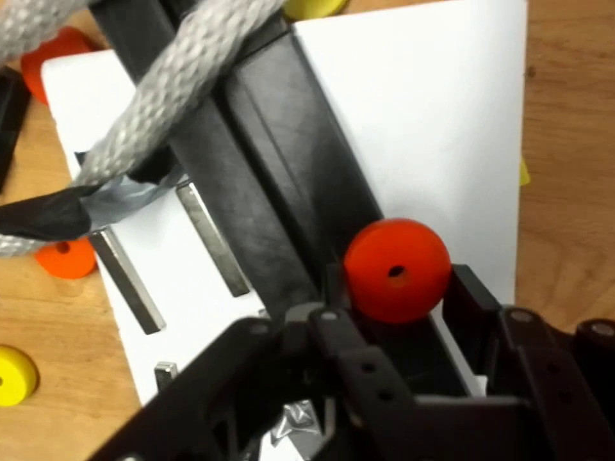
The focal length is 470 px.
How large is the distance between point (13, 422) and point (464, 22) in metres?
0.339

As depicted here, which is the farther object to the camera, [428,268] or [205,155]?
[205,155]

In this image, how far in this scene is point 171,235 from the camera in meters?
0.230

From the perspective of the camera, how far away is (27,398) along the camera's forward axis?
11.43 inches

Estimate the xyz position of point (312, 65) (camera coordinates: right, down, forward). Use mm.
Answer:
(2, -67, 191)

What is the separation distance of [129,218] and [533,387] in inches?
7.60

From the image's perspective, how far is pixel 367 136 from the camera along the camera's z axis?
19.9 cm

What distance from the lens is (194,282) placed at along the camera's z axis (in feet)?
0.781

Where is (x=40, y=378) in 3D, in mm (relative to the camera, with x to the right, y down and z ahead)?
(-161, 89, 285)

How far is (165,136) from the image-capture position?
186 millimetres

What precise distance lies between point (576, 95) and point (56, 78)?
226mm

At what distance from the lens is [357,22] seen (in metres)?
0.184

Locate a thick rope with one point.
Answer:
(166, 103)

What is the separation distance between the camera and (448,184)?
0.203 metres

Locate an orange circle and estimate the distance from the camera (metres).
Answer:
[397, 256], 0.155 metres

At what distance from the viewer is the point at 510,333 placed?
0.117 metres

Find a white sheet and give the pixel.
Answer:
[451, 129]

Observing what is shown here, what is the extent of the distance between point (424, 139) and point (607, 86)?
0.269 feet

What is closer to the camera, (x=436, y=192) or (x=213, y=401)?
(x=213, y=401)

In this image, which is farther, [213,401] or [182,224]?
[182,224]
